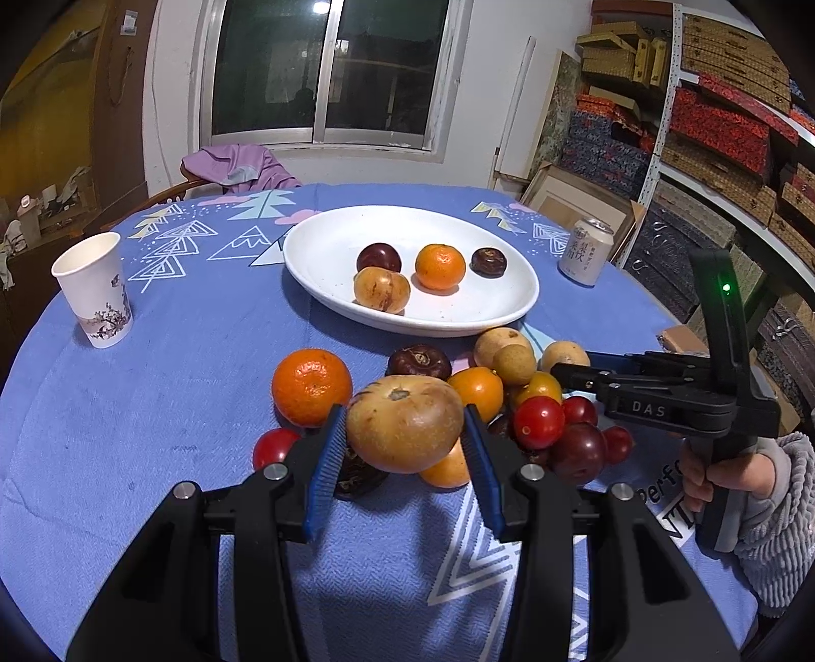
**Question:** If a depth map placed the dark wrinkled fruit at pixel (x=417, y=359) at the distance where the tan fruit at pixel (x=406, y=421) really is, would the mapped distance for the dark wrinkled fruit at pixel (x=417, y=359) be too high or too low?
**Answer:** too low

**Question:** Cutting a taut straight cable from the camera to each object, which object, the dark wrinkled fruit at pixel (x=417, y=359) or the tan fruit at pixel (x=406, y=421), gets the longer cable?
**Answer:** the dark wrinkled fruit

